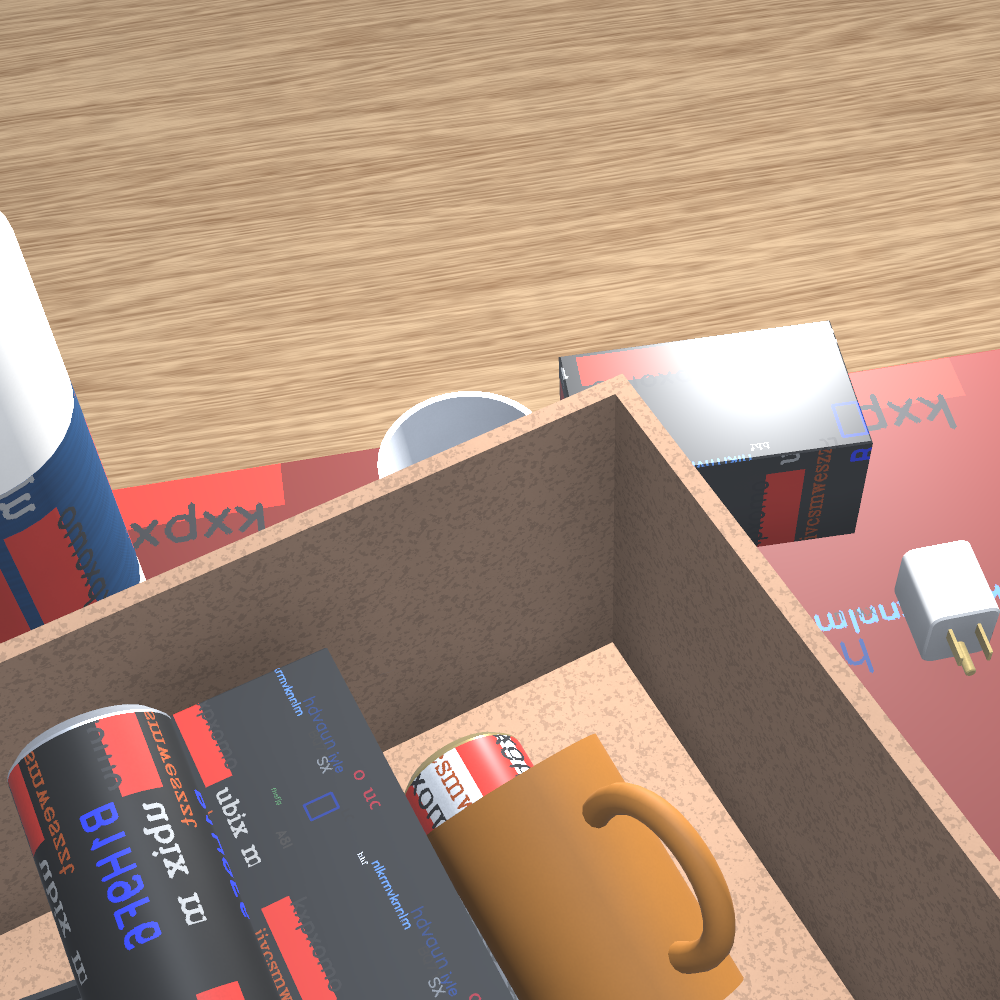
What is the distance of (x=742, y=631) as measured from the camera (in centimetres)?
58.8

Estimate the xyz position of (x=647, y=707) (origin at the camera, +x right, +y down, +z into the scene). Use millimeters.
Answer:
(63, 89, 720)

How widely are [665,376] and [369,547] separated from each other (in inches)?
7.91

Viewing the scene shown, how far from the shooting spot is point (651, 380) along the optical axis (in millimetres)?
746

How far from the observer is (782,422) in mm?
728

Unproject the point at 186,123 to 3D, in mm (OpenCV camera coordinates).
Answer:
(-378, -454, 2033)

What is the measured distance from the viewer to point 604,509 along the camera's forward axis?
0.659 metres

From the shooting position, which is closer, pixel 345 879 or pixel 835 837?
pixel 345 879

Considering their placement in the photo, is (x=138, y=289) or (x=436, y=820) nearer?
(x=436, y=820)

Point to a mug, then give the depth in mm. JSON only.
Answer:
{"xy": [591, 886], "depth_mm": 530}

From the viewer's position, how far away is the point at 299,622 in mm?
615

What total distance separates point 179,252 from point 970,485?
4.215 feet

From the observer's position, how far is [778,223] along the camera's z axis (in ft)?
6.175

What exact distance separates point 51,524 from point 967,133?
1559mm

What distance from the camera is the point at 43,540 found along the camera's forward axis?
0.642 metres

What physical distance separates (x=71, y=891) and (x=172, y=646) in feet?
0.385

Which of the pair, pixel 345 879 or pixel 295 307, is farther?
pixel 295 307

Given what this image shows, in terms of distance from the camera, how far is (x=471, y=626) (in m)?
0.674
